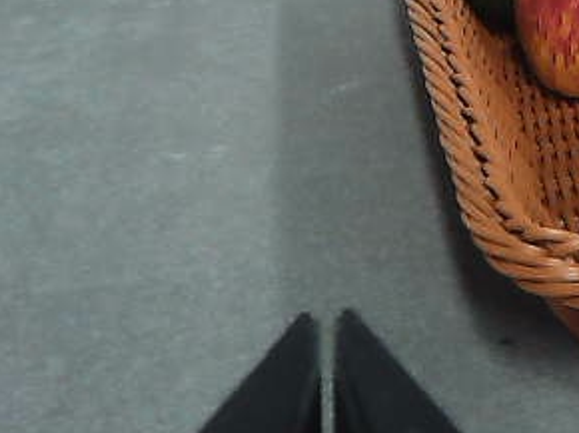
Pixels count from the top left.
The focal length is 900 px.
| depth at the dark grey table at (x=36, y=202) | 36.0 centimeters |
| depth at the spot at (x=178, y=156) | 37.3 centimeters |
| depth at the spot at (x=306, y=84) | 40.4 centimeters |
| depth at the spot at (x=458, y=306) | 28.6 centimeters |
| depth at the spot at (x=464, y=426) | 25.2 centimeters |
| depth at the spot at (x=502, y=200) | 22.6 centimeters |
